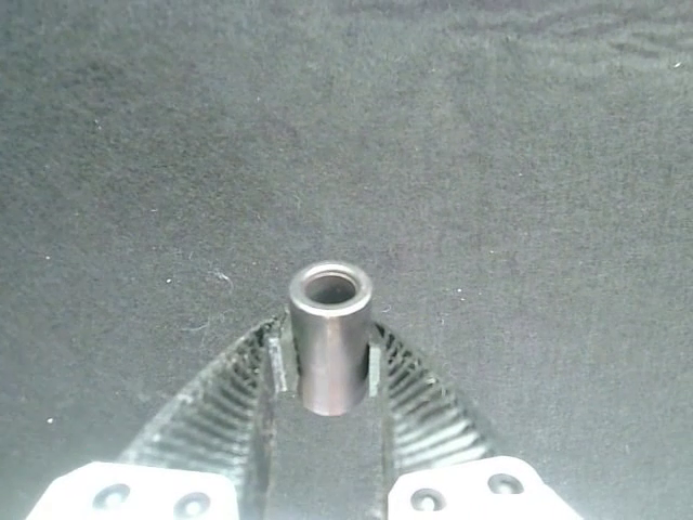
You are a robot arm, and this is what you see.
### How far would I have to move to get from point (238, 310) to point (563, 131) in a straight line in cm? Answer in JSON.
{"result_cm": 15.1}

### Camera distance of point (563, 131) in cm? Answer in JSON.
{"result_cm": 20.0}

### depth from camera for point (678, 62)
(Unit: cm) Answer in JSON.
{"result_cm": 20.0}

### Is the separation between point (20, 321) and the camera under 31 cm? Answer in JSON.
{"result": true}

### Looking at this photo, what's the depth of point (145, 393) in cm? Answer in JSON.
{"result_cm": 19.8}

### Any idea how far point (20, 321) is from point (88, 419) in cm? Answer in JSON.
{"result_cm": 4.7}

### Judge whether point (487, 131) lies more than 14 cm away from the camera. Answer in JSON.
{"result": true}

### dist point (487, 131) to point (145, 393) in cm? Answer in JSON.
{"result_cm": 17.4}

